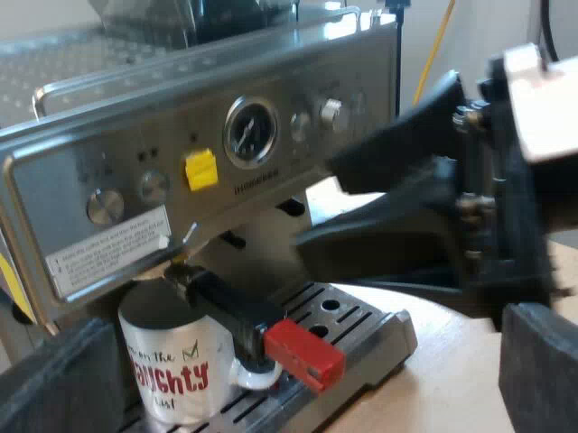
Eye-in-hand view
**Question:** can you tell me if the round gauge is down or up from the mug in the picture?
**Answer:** up

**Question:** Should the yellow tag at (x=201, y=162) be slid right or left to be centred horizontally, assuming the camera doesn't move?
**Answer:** right

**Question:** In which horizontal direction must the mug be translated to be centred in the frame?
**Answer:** right

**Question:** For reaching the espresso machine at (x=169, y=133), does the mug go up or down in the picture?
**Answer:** up

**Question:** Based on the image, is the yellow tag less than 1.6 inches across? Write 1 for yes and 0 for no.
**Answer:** 1

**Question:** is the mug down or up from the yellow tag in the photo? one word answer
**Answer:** down

